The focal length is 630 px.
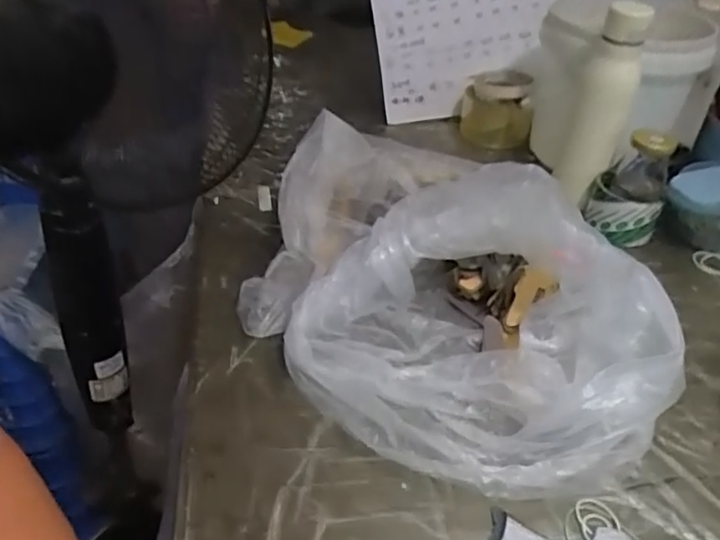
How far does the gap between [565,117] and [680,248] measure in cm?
22.1

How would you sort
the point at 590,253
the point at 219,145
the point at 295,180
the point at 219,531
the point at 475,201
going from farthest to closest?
the point at 219,145, the point at 295,180, the point at 475,201, the point at 590,253, the point at 219,531

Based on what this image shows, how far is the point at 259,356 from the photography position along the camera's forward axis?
554 mm

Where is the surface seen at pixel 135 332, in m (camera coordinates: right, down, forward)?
(-0.275, 0.077, 0.776)

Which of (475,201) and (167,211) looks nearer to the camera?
(475,201)

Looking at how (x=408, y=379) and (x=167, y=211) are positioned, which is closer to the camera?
(x=408, y=379)

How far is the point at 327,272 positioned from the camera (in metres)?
0.567

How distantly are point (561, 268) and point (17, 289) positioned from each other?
0.730m

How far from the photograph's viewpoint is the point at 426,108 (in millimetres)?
950

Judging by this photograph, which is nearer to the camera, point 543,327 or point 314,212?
point 543,327

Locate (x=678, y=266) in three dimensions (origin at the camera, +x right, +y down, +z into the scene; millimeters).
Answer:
(368, -4, 716)

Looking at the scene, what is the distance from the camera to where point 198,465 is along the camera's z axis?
0.459 meters

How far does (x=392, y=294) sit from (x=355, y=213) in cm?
10.9

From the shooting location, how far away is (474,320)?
1.959ft

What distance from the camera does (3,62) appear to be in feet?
1.593

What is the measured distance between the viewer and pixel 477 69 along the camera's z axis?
0.952m

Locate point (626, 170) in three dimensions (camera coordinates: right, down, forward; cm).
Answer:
(32.6, -12.2, 75.8)

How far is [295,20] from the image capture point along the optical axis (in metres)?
1.257

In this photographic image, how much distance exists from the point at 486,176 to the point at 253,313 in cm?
24.6

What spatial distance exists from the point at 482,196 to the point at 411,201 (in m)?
0.080

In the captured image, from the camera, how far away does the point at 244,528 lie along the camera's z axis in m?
0.426

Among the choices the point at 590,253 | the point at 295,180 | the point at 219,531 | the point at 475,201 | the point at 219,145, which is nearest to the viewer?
the point at 219,531

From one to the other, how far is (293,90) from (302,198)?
0.477 m
